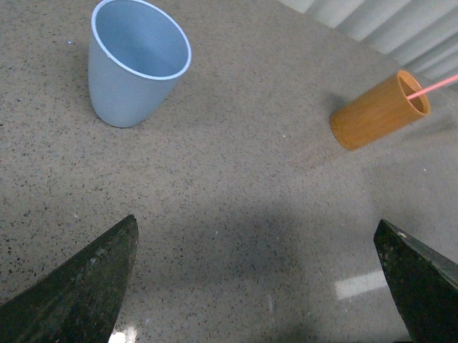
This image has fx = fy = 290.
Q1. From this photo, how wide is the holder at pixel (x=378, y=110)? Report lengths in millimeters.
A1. A gripper closing on the holder at pixel (x=378, y=110) needs an opening of about 74 mm.

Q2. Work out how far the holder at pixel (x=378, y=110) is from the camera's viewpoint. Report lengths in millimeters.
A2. In camera coordinates, the holder at pixel (x=378, y=110) has a depth of 429 mm.

